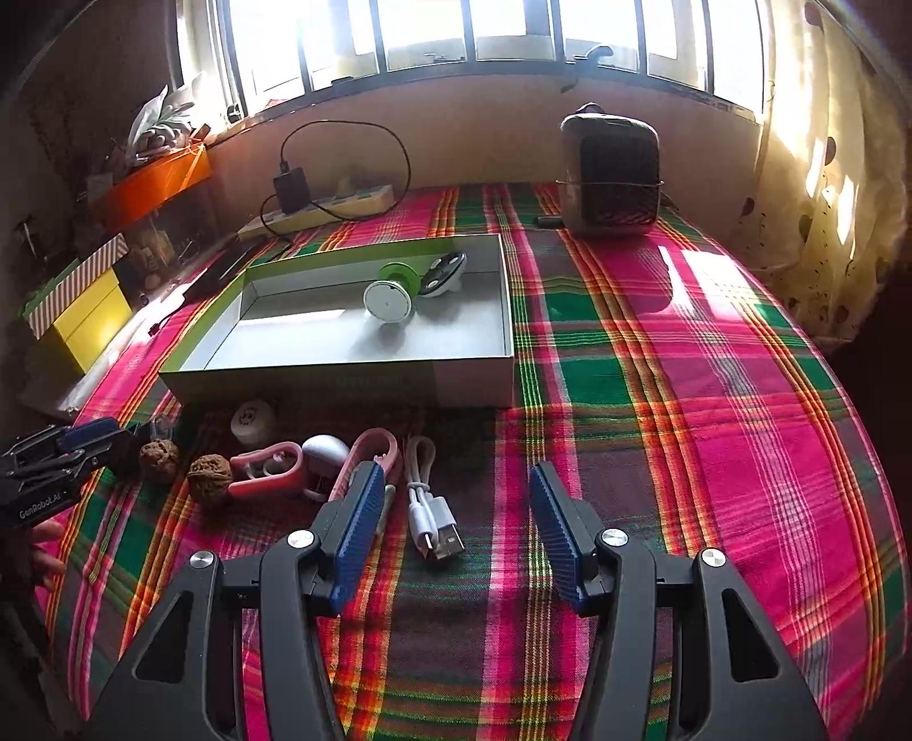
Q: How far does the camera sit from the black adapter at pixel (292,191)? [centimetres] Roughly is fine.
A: Approx. 44 cm.
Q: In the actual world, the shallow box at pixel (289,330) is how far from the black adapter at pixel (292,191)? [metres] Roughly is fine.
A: Approx. 0.33 m.
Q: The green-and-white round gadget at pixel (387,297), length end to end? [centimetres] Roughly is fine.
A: Approx. 4 cm.
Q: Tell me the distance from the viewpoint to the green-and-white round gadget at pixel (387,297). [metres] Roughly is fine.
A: Approx. 0.23 m.
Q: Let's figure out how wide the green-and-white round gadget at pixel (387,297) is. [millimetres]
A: Approx. 30 mm.
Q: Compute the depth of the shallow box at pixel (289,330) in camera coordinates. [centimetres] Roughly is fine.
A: Approx. 26 cm.
